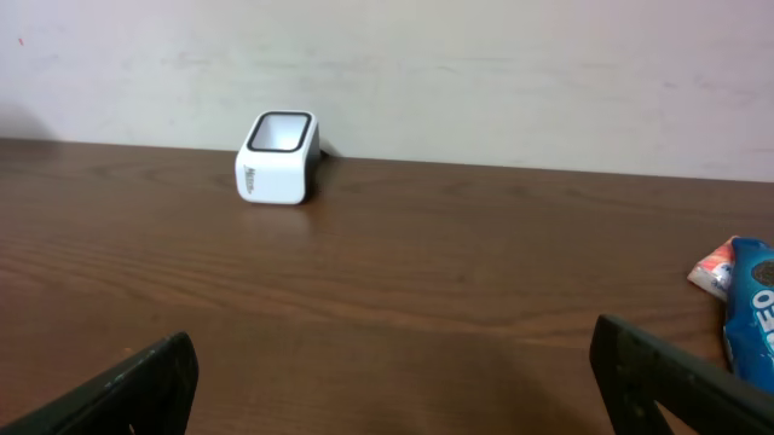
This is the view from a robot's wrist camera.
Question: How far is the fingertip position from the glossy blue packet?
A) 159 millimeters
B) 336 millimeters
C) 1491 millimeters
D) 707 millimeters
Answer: B)

